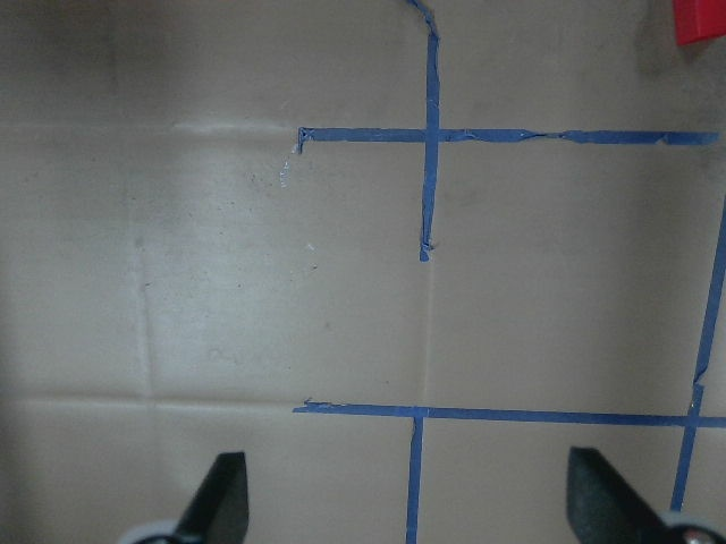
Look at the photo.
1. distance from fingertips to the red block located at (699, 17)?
It's 37.6 centimetres.
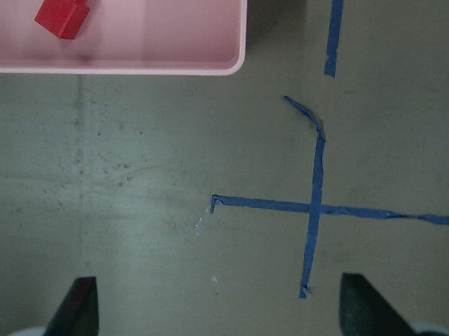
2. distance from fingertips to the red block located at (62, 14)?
It's 31.2 centimetres.
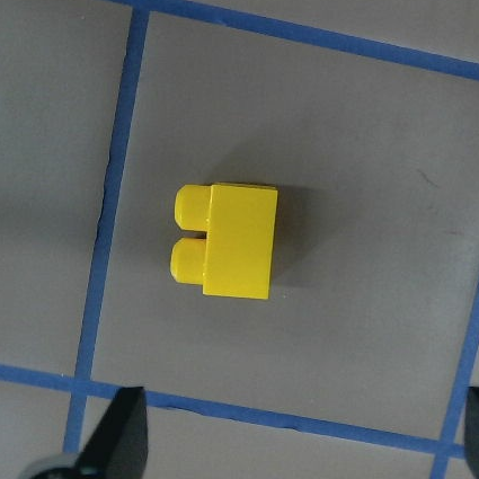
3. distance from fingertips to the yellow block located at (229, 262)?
It's 12.7 centimetres.
